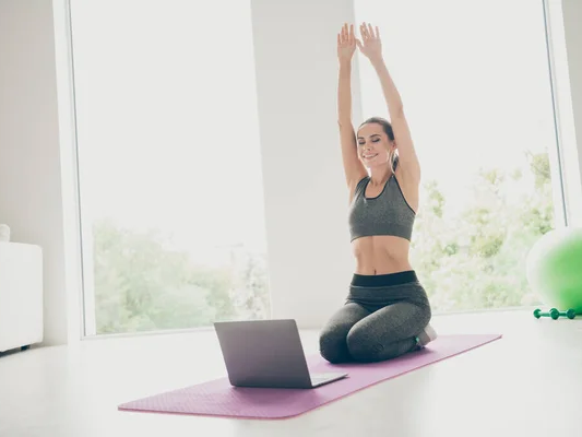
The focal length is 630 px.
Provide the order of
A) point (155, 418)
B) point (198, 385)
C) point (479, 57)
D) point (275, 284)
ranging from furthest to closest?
point (479, 57) > point (275, 284) > point (198, 385) > point (155, 418)

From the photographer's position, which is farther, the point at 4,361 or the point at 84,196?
the point at 84,196

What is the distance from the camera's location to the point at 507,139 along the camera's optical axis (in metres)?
5.10

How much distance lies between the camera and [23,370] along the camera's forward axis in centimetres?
291

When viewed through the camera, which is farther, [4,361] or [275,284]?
[275,284]

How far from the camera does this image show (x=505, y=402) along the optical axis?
1.44 m

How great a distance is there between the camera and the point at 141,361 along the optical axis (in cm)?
301

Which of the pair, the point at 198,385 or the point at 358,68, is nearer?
the point at 198,385

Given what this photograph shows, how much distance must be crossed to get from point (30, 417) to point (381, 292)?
1.34 m

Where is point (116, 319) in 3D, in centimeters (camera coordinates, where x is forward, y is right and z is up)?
(526, -146, -85)

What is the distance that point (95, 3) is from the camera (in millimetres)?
5112

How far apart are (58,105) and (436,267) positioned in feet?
10.5

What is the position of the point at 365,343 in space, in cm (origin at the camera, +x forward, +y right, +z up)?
(226, 27, -45)

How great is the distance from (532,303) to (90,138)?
11.7 ft

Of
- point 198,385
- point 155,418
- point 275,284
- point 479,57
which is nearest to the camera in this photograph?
point 155,418

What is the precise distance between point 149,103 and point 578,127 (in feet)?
11.2

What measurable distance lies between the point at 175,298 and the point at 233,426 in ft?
13.0

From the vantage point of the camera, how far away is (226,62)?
503 centimetres

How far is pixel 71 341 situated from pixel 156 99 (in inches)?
86.0

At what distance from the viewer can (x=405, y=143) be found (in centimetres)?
256

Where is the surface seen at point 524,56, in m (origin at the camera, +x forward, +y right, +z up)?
(4.86, 1.81, 1.26)

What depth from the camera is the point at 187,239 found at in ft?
17.4

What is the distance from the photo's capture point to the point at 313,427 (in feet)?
4.39
